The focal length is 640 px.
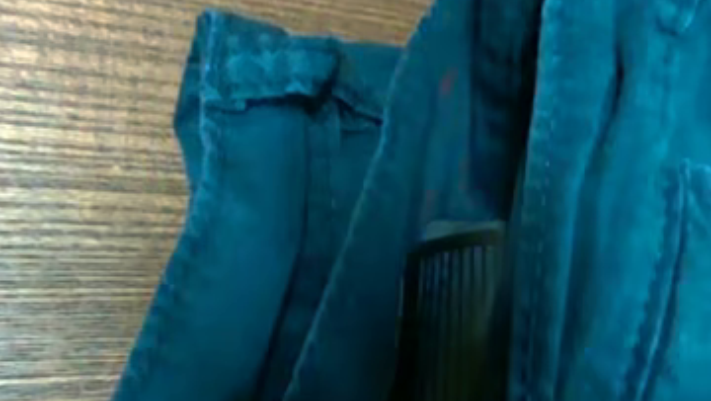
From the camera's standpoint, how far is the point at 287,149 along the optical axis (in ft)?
0.431

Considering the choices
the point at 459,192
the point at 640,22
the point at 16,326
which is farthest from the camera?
the point at 640,22

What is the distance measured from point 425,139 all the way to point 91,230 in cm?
6.9

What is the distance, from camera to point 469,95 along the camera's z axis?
141 millimetres

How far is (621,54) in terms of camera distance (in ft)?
0.499

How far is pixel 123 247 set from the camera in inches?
4.76

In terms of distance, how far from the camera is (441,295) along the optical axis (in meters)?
0.120

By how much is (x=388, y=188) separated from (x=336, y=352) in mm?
34

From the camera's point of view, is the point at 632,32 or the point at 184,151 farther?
the point at 632,32

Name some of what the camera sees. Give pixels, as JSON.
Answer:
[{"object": "shorts", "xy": [591, 269]}]

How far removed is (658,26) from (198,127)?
0.113 m

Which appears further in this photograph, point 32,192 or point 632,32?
point 632,32

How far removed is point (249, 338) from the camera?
12.0 cm

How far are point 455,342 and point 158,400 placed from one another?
0.054 meters

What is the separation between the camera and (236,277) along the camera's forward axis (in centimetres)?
12.0

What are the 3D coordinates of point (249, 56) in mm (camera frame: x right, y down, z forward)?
(-22, -29, 132)

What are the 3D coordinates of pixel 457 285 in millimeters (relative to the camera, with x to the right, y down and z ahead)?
(19, 16, 119)

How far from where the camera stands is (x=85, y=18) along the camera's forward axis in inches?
5.02
